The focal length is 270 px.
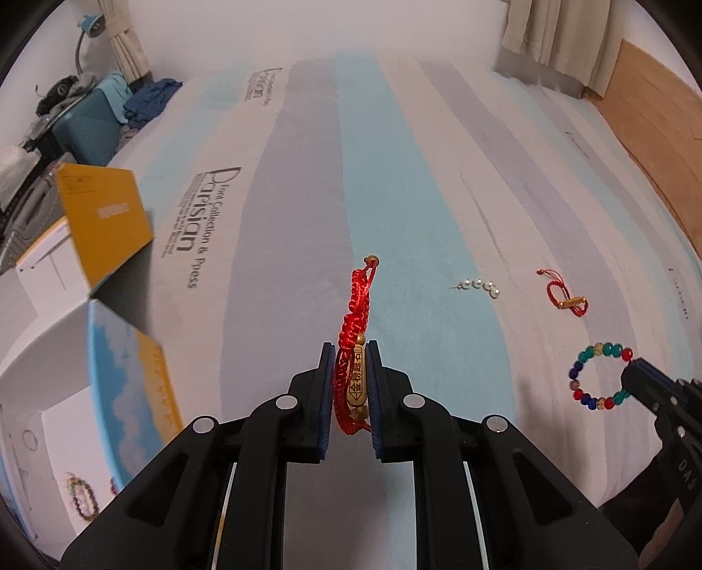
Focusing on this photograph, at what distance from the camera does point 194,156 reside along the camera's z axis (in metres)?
0.461

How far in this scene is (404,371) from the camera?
24.3 cm

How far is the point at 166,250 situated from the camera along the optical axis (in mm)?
323

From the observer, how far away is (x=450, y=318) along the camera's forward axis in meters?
0.268

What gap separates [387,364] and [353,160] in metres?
0.338

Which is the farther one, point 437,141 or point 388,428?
point 437,141

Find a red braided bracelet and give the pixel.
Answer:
(358, 303)

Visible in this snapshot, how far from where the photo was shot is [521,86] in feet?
2.264

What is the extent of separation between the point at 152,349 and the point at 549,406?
431mm

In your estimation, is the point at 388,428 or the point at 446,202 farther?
the point at 446,202

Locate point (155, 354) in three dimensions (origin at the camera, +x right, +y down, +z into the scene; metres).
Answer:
(-0.207, 0.070, 0.227)

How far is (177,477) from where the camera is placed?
4.4cm

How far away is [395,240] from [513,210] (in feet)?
0.723

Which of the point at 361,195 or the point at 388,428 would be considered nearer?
the point at 388,428

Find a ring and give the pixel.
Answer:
[597, 377]

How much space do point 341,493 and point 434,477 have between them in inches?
7.84

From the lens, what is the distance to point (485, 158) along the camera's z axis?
0.442 metres

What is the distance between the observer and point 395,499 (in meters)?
0.183

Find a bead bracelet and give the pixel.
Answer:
[81,496]

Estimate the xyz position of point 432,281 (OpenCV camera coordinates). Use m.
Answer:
(0.093, -0.008, 0.293)
